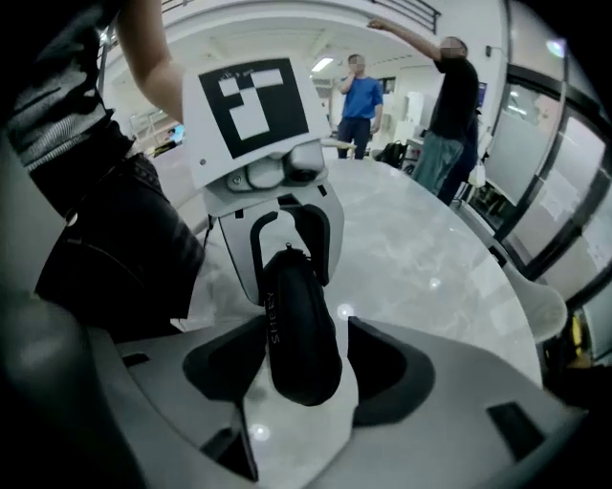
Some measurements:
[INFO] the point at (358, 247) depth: 23.8 centimetres
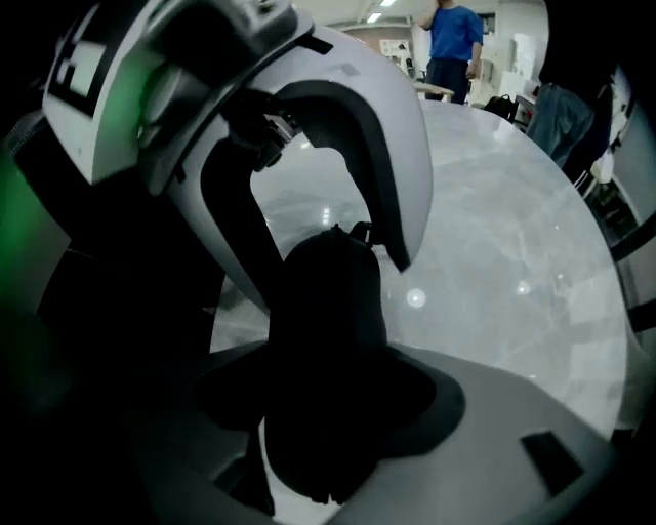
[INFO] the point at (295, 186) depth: 19.8 centimetres
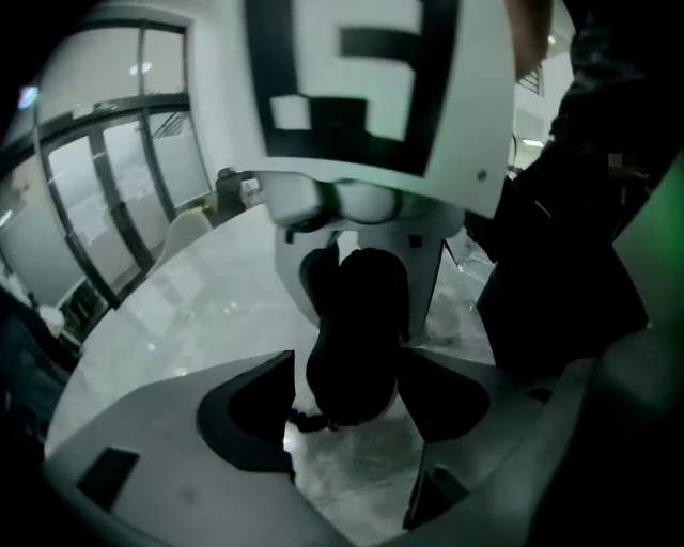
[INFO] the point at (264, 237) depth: 33.2 centimetres
